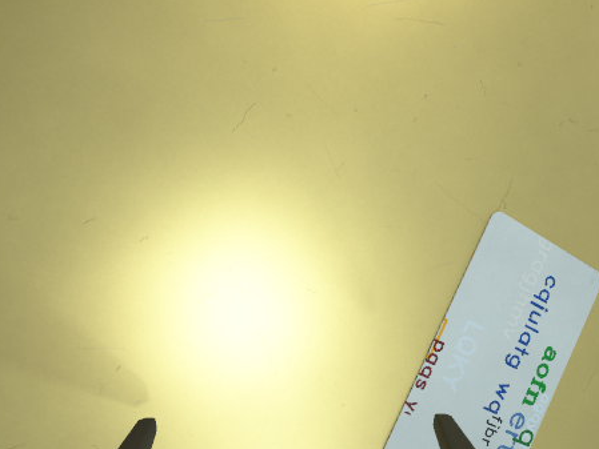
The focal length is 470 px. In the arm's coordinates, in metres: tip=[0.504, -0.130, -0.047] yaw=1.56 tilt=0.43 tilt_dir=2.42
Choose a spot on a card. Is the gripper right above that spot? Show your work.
Card: at (496, 352)
Going straight down, the gripper lands at: (279, 394)
Gap right in the picture ≈ 0.074 m
Gap up in the picture ≈ 0.004 m
Picture right, in the arm's axes = (cos(yaw), sin(yaw)) = (cos(1.56), sin(1.56)) = (0.011, 1.000)
Picture up, in the arm's axes = (-sin(yaw), cos(yaw)) = (-1.000, 0.011)
Move = gap right * picture right + gap up * picture up = 0.074 * (0.011, 1.000) + 0.004 * (-1.000, 0.011) = (-0.003, 0.074) m
Goal = tip + move = (0.504, -0.130) + (-0.003, 0.074) = (0.501, -0.056) m
Length of the move = sqrt((-0.003)^2 + 0.074^2) = 0.074 m
Lined up (within 0.02 m)? 0.074 >= 0.02, so no
